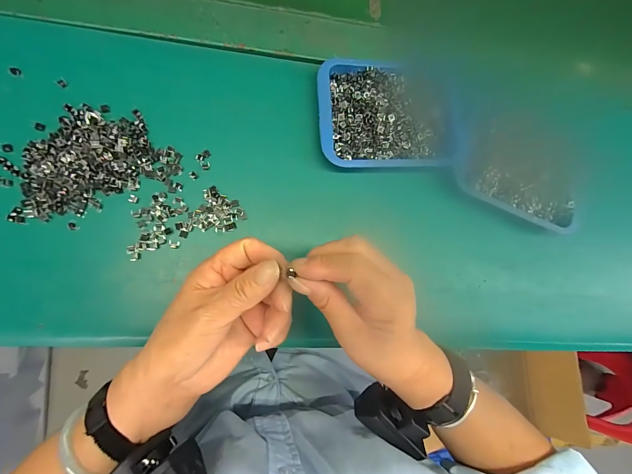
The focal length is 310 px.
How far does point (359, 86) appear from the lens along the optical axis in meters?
0.328

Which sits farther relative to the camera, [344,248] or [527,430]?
[527,430]

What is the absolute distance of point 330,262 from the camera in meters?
0.193

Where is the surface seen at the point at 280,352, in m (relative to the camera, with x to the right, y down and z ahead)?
(-0.051, 0.164, 0.444)

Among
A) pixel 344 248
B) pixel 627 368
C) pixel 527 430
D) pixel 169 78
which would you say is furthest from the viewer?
pixel 627 368

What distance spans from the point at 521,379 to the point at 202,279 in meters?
1.073

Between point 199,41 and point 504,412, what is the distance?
0.455 m

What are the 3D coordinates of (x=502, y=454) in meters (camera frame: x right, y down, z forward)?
(0.154, 0.180, 0.257)

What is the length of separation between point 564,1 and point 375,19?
1.095ft

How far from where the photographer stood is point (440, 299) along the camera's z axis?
33.5 cm

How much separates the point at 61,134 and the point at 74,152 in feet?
0.080

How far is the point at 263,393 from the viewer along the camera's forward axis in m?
0.365

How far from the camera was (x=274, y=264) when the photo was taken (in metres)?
0.203

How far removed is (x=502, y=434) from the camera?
0.263m

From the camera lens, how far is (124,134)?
29.4 centimetres

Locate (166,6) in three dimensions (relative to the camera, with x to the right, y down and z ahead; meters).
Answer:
(-0.154, -0.237, 0.321)

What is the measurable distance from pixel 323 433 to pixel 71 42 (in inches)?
17.16

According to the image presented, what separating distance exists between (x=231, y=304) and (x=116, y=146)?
20.3 centimetres

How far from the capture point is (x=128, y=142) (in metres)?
0.294

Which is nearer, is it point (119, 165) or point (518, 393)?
point (119, 165)

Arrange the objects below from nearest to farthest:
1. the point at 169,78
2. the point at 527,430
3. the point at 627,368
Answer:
the point at 527,430 < the point at 169,78 < the point at 627,368

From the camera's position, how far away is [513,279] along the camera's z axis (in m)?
0.346

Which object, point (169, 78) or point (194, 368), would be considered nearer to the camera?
point (194, 368)
